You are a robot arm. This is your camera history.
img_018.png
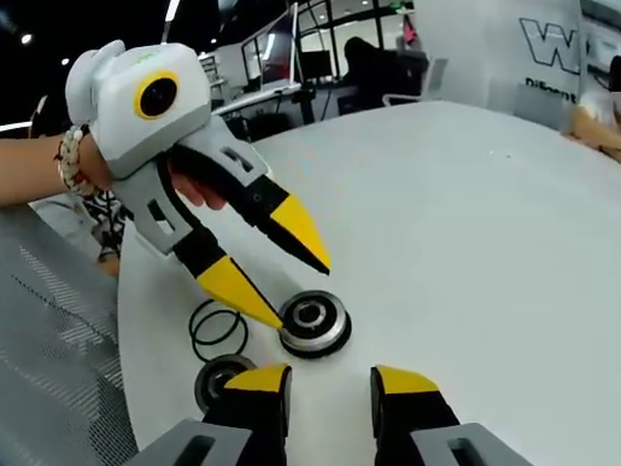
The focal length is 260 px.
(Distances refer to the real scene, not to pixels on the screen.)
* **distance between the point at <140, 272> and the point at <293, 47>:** 60.2 centimetres.
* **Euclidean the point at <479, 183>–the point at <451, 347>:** 24.2 centimetres.
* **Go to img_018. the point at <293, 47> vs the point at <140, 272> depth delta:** 28.6 centimetres.
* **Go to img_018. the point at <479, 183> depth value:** 27.4 centimetres.
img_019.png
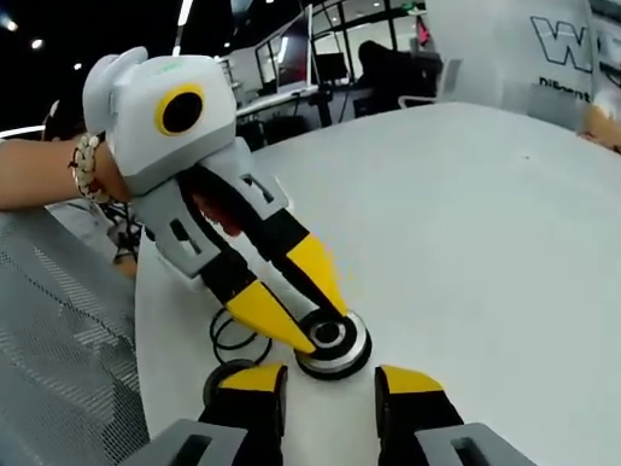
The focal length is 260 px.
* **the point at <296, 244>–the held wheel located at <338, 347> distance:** 5.9 centimetres.
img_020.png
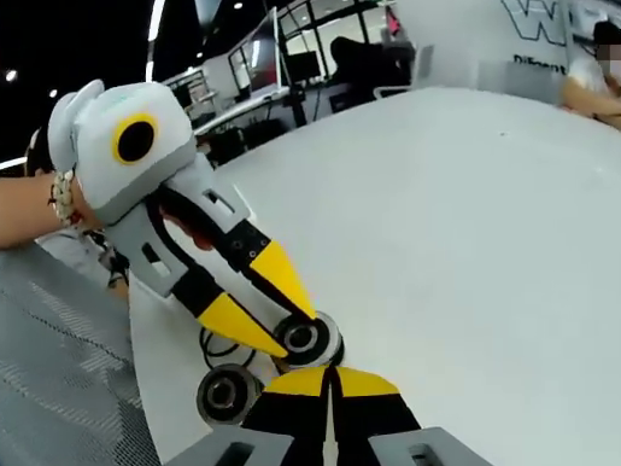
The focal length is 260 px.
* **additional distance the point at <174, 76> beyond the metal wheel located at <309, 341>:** 346.7 centimetres.
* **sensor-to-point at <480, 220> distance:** 19.0 centimetres.
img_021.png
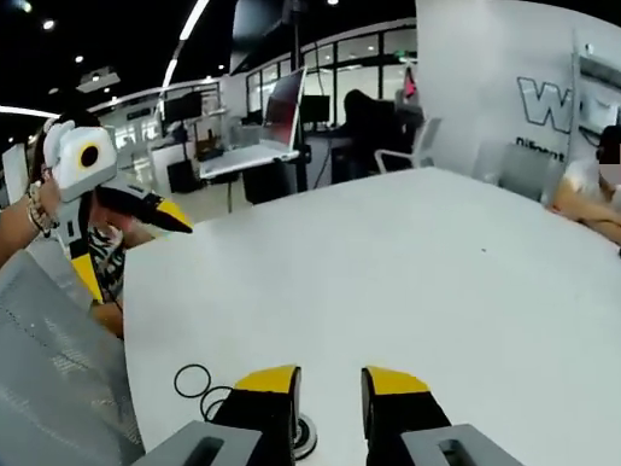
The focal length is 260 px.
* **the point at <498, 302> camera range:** 28.7 centimetres.
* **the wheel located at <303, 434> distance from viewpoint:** 15.6 centimetres.
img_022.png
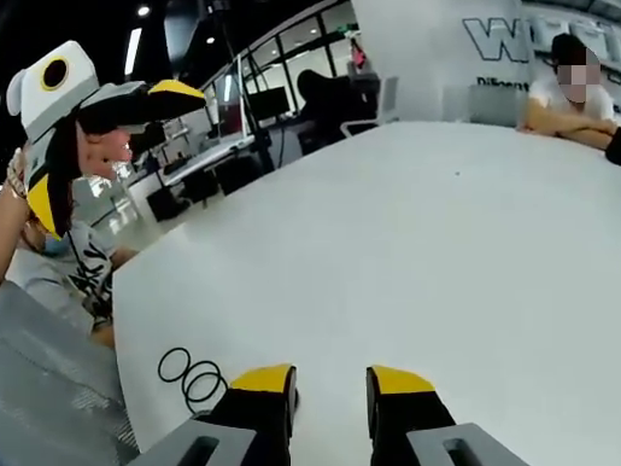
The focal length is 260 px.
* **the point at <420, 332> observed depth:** 17.6 centimetres.
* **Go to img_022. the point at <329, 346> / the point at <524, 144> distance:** 75.4 centimetres.
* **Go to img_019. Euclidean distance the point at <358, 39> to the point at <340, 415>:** 426.2 centimetres.
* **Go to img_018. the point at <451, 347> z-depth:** 12.4 centimetres.
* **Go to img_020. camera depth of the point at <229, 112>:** 56.9 centimetres.
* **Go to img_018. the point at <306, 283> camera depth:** 18.9 centimetres.
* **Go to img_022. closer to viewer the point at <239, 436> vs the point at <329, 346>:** The point at <239, 436>.
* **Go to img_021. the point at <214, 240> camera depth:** 49.0 centimetres.
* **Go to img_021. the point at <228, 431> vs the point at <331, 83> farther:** The point at <331, 83>.
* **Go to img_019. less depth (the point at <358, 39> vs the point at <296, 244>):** The point at <296, 244>.
